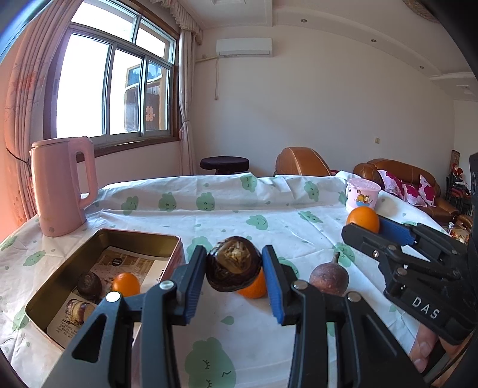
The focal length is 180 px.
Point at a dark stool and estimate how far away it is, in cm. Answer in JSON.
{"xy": [224, 164], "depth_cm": 206.5}
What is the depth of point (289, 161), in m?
1.571
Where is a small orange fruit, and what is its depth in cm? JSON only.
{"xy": [362, 216], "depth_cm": 12.8}
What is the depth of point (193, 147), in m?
2.354
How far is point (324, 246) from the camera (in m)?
0.284
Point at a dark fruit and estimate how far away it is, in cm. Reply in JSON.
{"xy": [234, 261], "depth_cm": 11.0}
